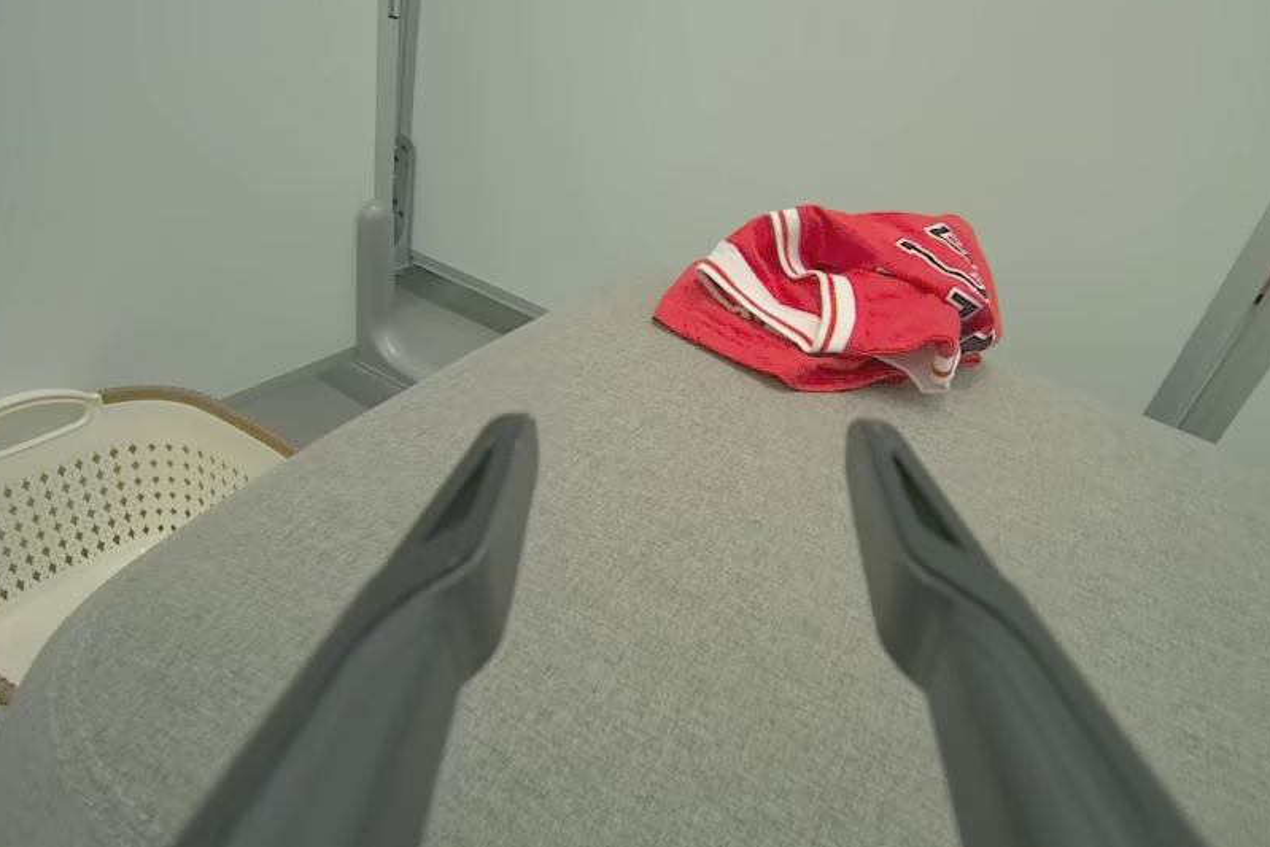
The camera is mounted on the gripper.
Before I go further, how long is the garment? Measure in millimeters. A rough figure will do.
It's 187 millimeters long.
